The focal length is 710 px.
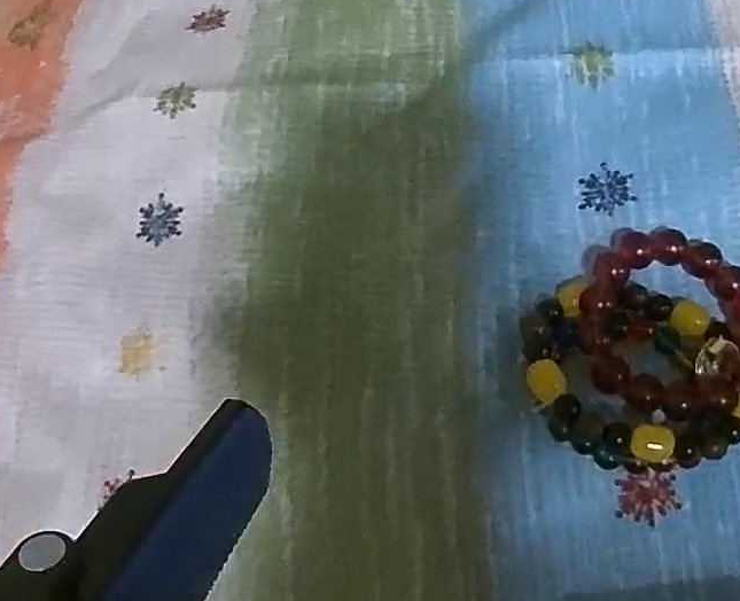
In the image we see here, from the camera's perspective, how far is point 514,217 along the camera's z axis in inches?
10.26

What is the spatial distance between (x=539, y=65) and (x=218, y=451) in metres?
0.231

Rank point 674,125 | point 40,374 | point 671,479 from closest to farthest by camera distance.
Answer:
point 671,479 < point 674,125 < point 40,374

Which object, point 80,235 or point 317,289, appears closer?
point 317,289

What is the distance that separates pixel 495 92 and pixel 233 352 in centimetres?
14.9

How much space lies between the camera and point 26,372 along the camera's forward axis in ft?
0.921

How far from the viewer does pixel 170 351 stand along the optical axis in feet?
0.884

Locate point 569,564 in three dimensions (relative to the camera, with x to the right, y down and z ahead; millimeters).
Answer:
(60, 87, 212)

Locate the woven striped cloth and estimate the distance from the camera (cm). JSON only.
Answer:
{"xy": [363, 53], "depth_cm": 30.4}

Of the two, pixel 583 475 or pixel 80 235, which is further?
pixel 80 235

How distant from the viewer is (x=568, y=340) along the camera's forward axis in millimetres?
240

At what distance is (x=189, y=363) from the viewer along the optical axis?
0.266 metres

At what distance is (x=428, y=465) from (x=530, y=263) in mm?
82

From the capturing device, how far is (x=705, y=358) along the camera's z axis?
0.714 ft

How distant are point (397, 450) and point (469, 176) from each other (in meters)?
0.109

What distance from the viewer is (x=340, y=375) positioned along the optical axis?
0.251m

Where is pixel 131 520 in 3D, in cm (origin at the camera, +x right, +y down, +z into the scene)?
(-3.4, 3.0, 9.0)

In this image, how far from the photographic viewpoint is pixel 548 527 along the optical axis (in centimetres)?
21.8
